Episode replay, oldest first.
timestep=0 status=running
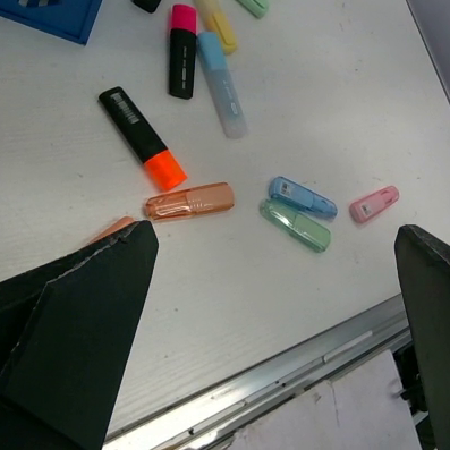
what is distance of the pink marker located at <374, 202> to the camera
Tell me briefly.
The pink marker located at <374, 202> appears at a camera distance of 53.9 cm.
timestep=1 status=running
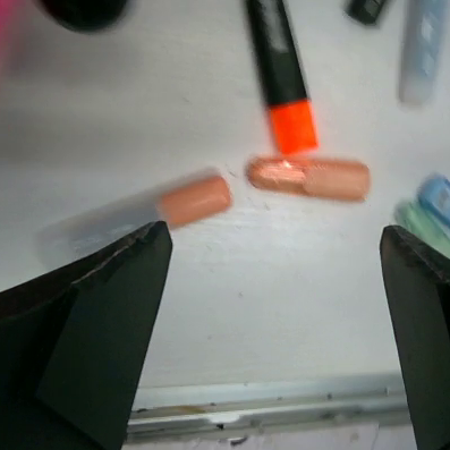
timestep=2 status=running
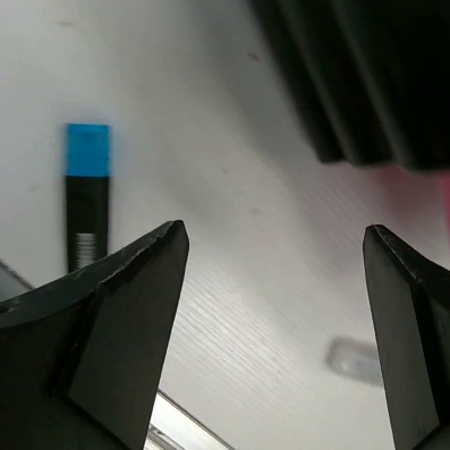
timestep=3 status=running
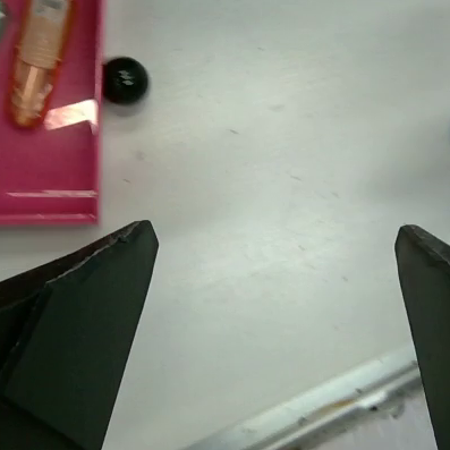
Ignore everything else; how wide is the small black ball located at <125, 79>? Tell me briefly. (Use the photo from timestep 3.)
To grasp the small black ball located at <125, 79>, the gripper must open about 2.6 cm.
